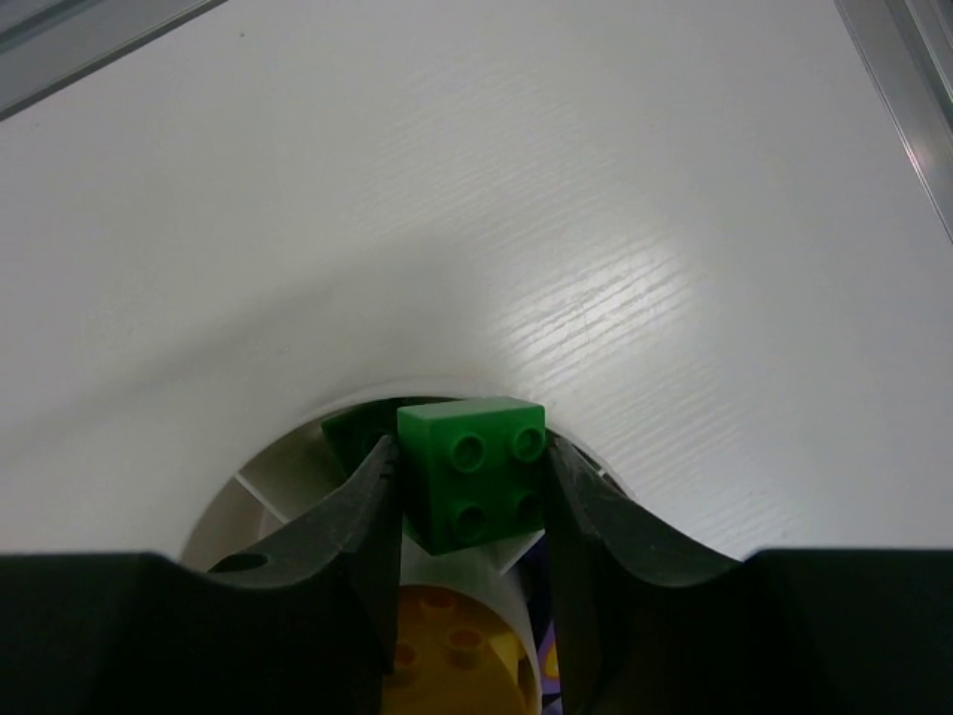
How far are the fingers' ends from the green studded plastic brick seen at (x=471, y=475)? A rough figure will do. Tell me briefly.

The green studded plastic brick seen at (x=471, y=475) lies roughly 2 centimetres from the fingertips.

